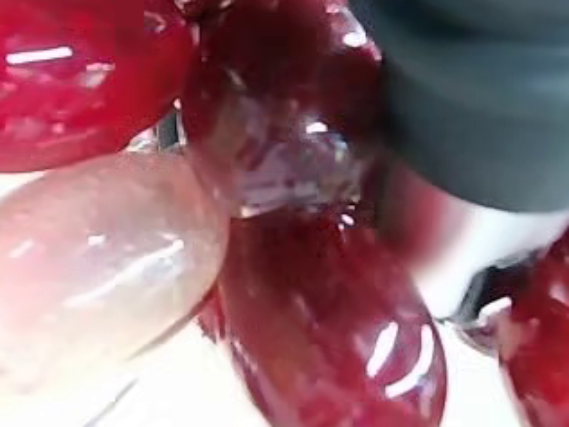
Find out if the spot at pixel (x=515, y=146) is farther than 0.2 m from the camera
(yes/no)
no

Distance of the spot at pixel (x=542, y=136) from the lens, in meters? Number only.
0.082

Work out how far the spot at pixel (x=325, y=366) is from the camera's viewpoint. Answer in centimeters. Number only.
9.4

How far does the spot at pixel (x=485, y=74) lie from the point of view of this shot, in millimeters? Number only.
74

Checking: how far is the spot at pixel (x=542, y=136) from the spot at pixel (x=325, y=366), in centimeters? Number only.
4.8

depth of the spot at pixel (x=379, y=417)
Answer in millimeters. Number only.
96

